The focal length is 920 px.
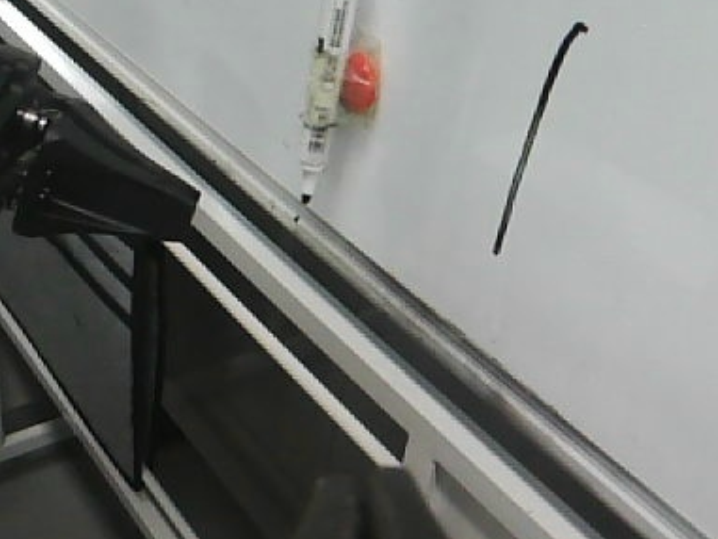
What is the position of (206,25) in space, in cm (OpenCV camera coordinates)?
(-8.6, -13.8, 52.9)

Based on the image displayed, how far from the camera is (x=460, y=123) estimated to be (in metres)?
0.38

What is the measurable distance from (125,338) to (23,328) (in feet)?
0.96

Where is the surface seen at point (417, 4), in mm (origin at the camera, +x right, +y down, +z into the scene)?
(24, -110, 386)

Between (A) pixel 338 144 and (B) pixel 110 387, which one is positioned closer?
(A) pixel 338 144

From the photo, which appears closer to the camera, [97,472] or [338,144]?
[338,144]

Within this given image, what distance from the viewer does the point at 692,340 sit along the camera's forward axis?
12.44 inches

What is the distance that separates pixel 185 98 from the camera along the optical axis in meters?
0.57

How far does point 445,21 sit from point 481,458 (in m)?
0.20

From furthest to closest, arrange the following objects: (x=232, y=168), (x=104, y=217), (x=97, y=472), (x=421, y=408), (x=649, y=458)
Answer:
(x=97, y=472)
(x=232, y=168)
(x=421, y=408)
(x=104, y=217)
(x=649, y=458)

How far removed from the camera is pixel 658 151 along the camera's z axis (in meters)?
0.31

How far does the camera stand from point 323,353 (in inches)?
20.52

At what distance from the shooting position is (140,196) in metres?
0.41

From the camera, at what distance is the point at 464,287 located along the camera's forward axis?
405mm

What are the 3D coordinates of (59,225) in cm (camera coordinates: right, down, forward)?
(-13.1, -1.9, 40.7)

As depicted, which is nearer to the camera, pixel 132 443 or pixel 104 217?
pixel 104 217

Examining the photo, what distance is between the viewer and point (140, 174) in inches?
15.96

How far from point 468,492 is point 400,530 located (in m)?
0.37

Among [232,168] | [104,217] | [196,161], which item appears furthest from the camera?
[196,161]

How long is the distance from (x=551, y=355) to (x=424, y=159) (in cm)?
10.2

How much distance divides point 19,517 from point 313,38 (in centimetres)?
110.0

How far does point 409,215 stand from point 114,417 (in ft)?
1.61

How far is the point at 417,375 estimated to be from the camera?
46.1 cm
